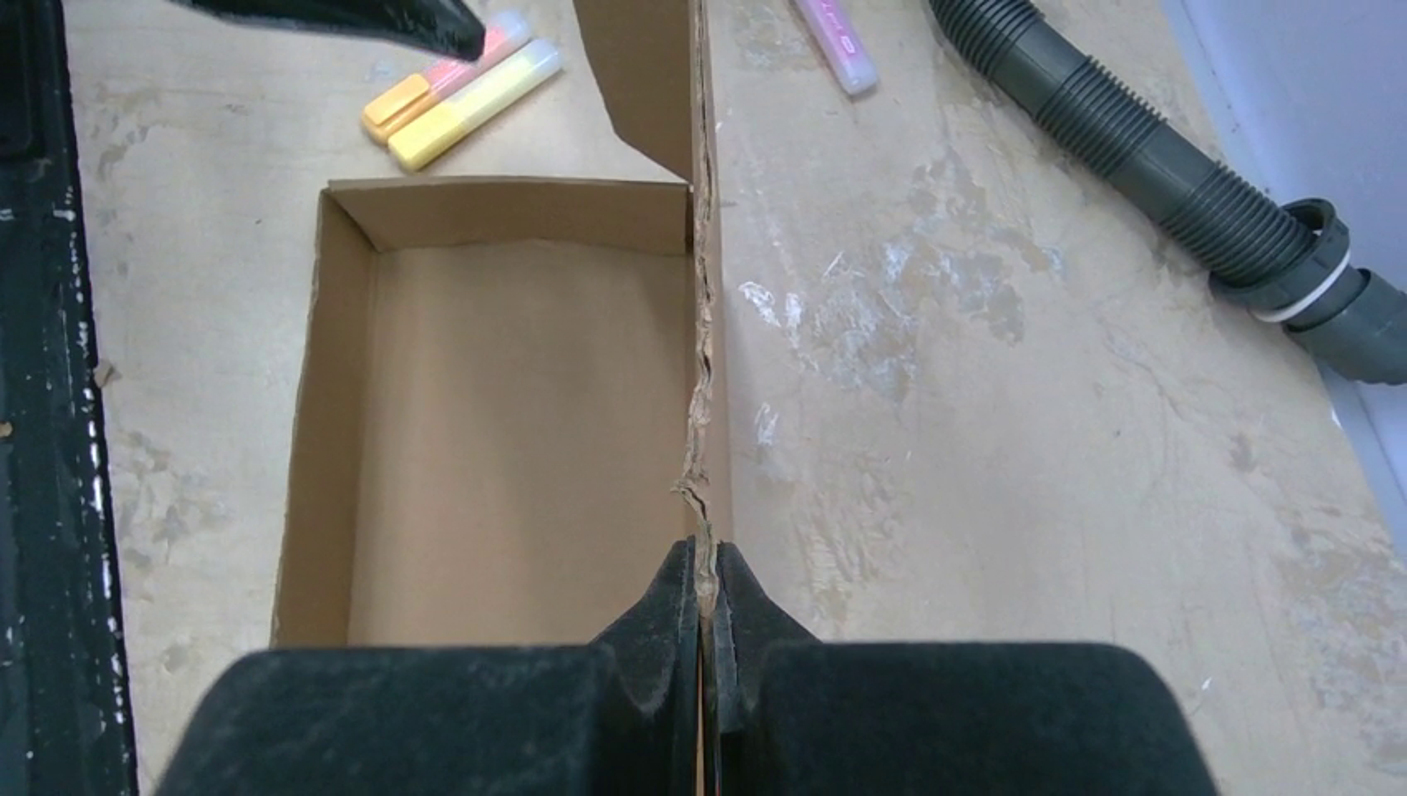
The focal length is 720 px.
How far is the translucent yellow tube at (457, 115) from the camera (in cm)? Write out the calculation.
Real size: about 11.9 cm
Opposite edges: (396, 159), (553, 48)
Apparent size = sqrt((553 - 396)^2 + (159 - 48)^2) = 192 px
Distance from the camera = focal length * real size / apparent size = 720 * 11.9 / 192 = 44.6 cm
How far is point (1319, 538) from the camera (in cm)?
42.0
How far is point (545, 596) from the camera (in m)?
0.383
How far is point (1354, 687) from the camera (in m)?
0.403
